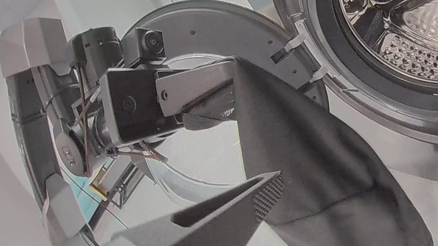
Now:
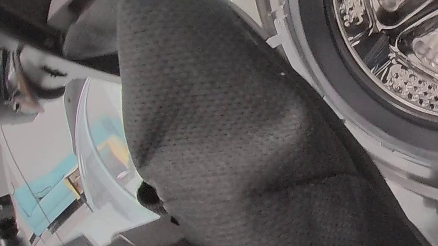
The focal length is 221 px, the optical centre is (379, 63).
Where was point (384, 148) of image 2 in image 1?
[388, 108]
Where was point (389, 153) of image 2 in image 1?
[392, 111]
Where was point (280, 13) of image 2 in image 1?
[298, 17]
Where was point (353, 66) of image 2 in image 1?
[358, 47]
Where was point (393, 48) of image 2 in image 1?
[387, 20]
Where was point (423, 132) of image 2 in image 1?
[416, 95]
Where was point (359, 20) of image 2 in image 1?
out of view
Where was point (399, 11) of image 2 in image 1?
out of view
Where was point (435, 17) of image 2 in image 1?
out of view
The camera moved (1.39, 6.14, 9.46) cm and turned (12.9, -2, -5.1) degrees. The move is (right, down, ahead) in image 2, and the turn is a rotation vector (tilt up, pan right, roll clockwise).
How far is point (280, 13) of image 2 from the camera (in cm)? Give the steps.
In image 1: (298, 17)
Lens distortion: too large to triangulate
Estimated depth ≈ 27.8 cm
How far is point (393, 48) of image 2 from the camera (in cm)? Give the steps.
In image 1: (387, 20)
Lens distortion: small
Corrected for the turn = (387, 20) rotated by (-12.9, 2, 5.1) degrees = (396, 71)
Parallax in y = 71 - 48 = 23 px
Pixels from centre = 71 - 63 = 8 px
Depth = (focal length * move down - pixels from centre * move ahead) / parallax = (221 * 6.14 - 8 * 9.46) / 23 = (1356.94 - 75.68) / 23 = 1281.26 / 23 = 55.7 cm
